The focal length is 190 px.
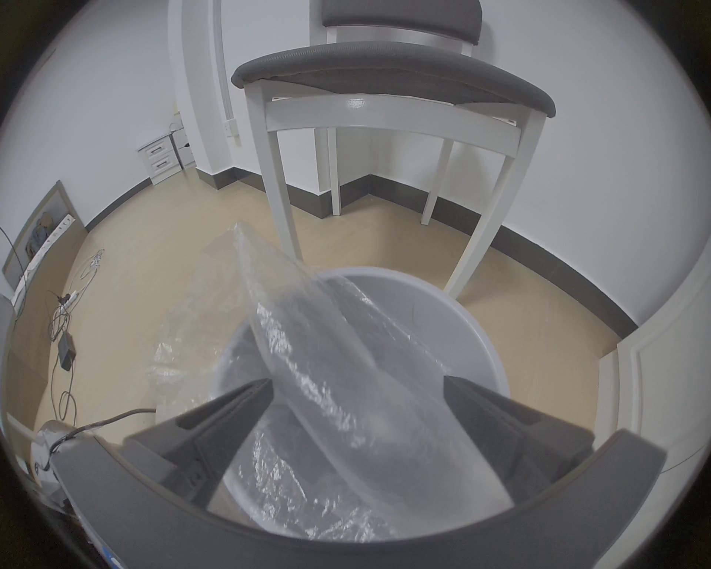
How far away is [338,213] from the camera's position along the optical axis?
2.239 feet

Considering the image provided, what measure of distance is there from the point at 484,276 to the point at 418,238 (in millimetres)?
241

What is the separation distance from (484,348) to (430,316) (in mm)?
61

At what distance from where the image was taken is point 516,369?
0.336m

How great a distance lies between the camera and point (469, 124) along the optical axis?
155 millimetres

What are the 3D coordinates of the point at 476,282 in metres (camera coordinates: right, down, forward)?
(0.347, -0.011, 0.497)

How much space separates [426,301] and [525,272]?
2.043ft

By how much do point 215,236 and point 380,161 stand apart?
71.3cm

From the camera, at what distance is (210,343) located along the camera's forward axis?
37.1cm

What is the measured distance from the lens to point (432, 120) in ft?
0.530

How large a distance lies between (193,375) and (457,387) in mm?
499

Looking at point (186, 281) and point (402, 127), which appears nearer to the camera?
point (402, 127)

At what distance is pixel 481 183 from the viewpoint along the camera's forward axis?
50.1 cm

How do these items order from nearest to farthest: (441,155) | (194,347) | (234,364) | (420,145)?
(234,364)
(194,347)
(441,155)
(420,145)

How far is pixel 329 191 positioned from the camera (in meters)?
0.623

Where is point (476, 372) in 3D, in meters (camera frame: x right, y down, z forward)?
(0.105, 0.075, 0.142)

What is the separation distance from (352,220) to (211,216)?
0.659m

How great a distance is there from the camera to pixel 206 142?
72.1 centimetres

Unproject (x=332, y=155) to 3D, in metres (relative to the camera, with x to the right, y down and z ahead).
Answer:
(-0.071, -0.395, 0.514)

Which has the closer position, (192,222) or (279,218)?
(279,218)

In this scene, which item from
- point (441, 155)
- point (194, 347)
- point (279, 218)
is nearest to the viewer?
point (279, 218)

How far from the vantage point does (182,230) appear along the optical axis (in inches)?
26.53

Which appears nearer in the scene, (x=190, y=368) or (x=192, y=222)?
(x=190, y=368)
